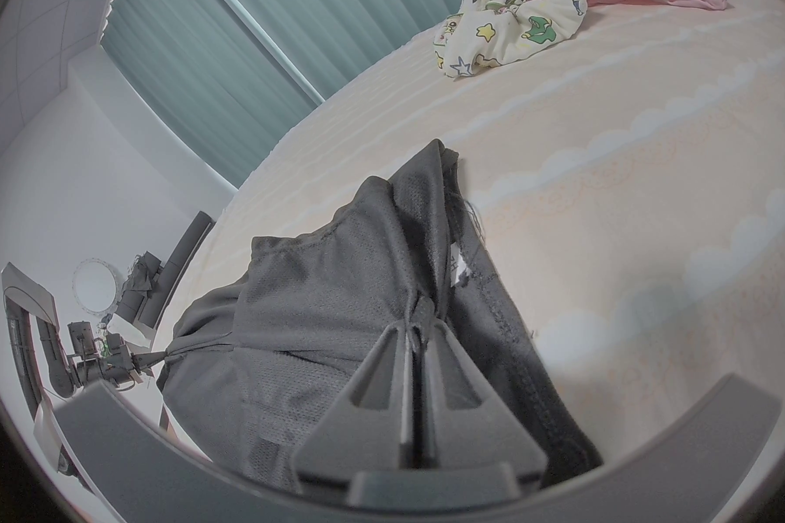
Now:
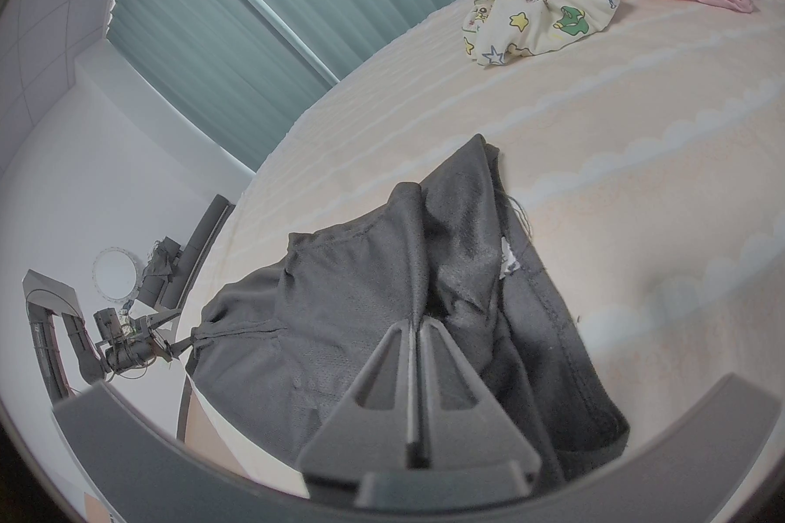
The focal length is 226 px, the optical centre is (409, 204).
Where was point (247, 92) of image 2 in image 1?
[234, 109]
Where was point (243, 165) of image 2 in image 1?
[226, 182]
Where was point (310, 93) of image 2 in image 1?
[296, 112]
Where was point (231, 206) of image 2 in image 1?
[213, 223]
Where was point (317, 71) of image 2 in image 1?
[304, 90]
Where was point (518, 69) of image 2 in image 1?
[485, 79]
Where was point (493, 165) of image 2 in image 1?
[451, 169]
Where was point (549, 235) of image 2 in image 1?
[506, 236]
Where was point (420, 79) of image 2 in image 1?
[395, 94]
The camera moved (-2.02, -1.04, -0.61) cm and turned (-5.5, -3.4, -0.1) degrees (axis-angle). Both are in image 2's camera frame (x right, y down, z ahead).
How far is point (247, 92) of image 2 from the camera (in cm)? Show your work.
Same point in image 1: (234, 109)
Lens distortion: too large to triangulate
Depth: about 151.9 cm
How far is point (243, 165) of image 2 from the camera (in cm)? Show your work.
Same point in image 1: (226, 182)
Lens distortion: too large to triangulate
Depth: about 214.0 cm
